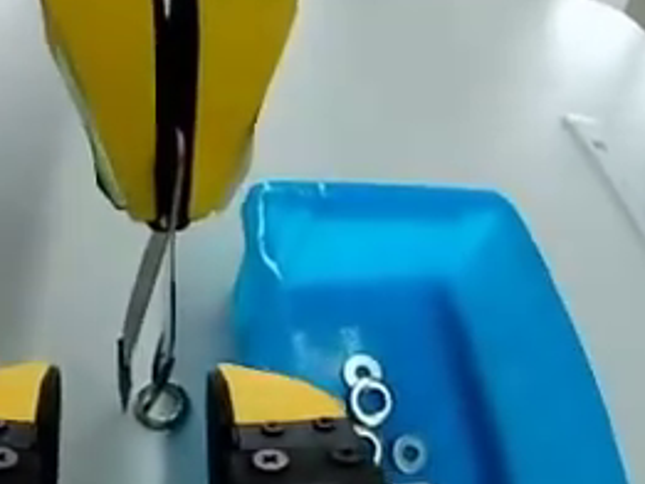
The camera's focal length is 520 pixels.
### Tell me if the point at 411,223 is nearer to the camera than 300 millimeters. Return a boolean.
true

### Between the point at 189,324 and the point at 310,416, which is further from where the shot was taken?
point at 189,324

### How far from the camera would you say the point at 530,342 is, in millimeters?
200

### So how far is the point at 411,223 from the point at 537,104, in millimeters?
288

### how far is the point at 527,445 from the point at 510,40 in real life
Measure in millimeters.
454

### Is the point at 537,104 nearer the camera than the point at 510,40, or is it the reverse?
point at 537,104

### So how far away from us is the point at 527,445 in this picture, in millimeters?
189

